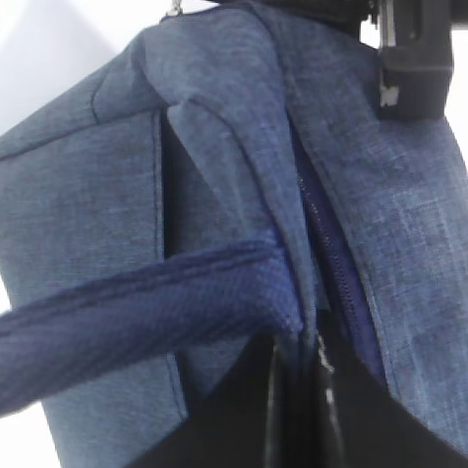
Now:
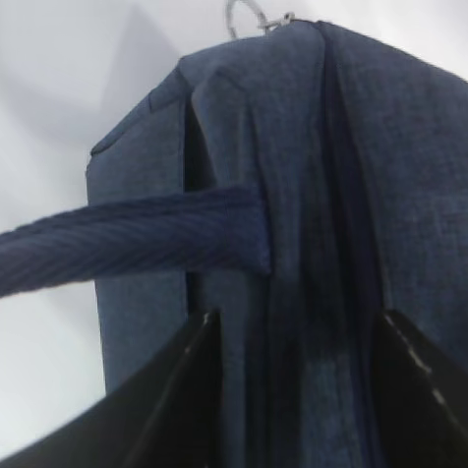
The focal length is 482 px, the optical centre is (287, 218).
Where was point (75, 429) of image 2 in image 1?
on the gripper
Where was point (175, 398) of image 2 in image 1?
on the gripper
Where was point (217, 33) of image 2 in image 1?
out of view
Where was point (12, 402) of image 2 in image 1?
out of view
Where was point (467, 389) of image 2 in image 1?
on the gripper
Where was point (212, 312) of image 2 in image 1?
on the gripper
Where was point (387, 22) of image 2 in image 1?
out of view
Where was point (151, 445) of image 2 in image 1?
on the gripper
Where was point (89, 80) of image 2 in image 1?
out of view
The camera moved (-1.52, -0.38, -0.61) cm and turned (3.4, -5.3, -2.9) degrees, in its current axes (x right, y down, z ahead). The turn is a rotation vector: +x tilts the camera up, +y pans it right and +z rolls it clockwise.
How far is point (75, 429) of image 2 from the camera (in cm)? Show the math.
In image 1: it moves with the camera, so can't triangulate
Depth by eye: about 7.0 cm
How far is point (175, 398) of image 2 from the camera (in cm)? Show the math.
In image 1: it moves with the camera, so can't triangulate
Depth by eye: about 8.0 cm
